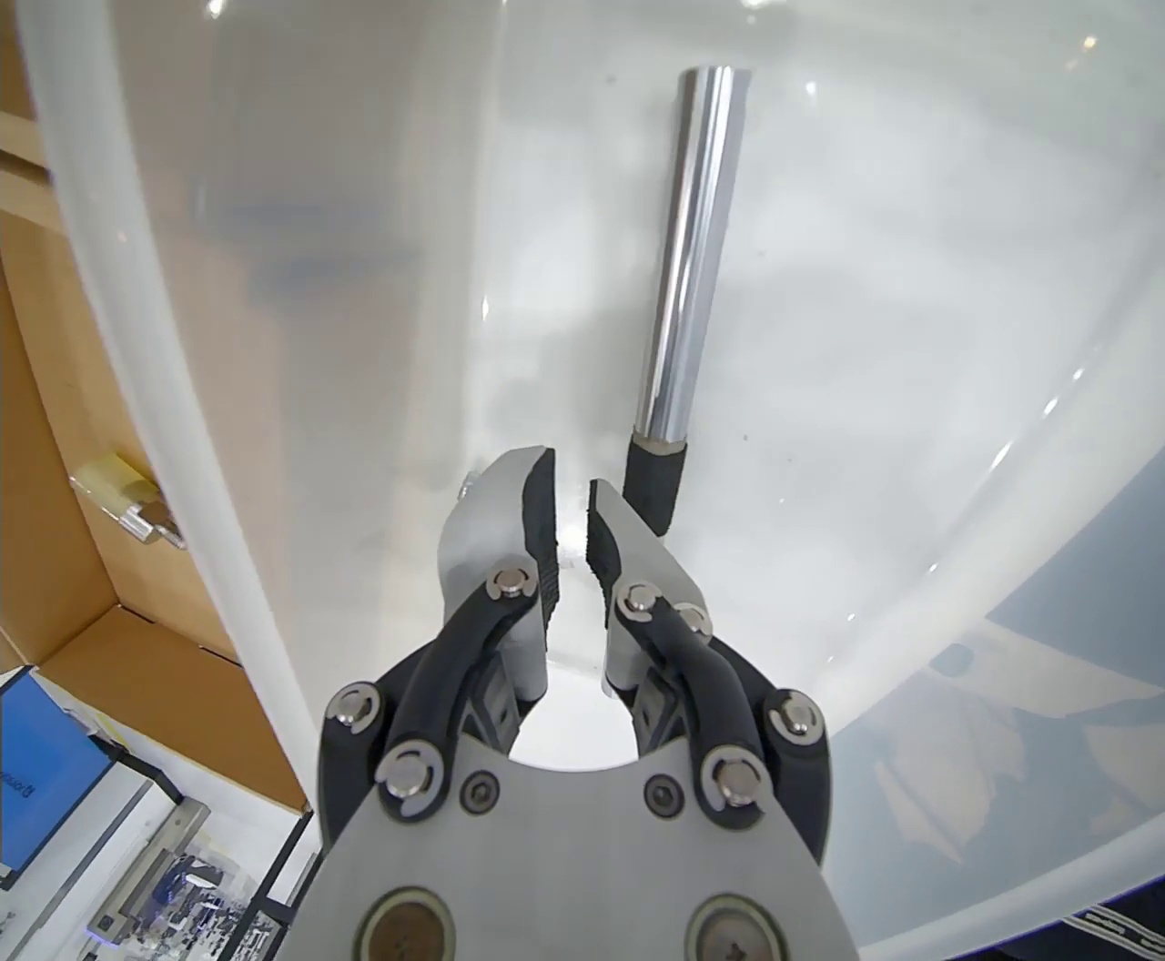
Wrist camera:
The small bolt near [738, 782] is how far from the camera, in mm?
58 mm

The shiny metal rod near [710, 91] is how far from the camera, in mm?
92 mm

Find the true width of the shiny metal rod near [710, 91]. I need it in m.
0.014 m

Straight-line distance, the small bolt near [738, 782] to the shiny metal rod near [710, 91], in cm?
13.4 cm

